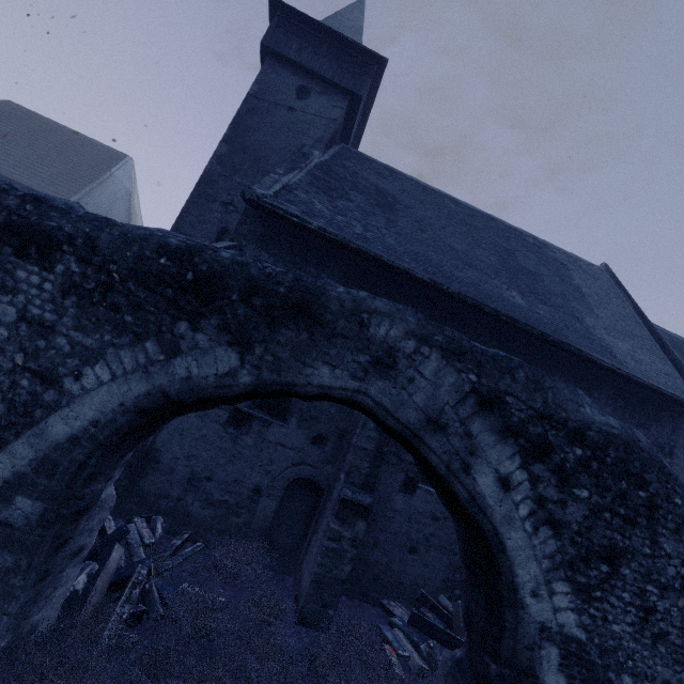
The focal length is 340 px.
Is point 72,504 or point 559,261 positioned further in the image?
point 559,261

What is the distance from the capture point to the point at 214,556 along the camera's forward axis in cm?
613

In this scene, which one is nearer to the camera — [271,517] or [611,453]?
[611,453]

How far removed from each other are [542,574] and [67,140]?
25568mm

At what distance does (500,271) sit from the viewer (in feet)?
34.9

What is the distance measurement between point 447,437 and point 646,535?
2.38 meters

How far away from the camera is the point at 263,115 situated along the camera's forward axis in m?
11.3

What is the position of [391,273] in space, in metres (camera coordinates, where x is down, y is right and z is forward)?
(-1.73, 1.25, 8.57)

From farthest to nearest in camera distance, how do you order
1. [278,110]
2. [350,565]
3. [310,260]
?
[278,110], [310,260], [350,565]

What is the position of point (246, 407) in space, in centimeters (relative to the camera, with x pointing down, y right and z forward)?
(150, -219, 782)

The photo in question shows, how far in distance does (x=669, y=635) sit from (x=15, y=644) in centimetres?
647

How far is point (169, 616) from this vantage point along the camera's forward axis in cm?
475

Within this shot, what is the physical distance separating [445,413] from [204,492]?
227 inches

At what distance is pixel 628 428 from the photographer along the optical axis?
3947mm

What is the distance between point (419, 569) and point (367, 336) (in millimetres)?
6608

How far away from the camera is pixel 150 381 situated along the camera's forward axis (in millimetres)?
3500

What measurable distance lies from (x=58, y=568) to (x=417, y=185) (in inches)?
563

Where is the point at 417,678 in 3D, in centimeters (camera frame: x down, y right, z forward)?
(553, 124, 562)

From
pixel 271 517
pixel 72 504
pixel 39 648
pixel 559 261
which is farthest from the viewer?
pixel 559 261

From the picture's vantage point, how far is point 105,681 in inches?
130

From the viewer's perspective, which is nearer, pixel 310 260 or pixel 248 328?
pixel 248 328

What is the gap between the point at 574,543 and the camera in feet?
11.8

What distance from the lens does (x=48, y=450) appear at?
10.8ft
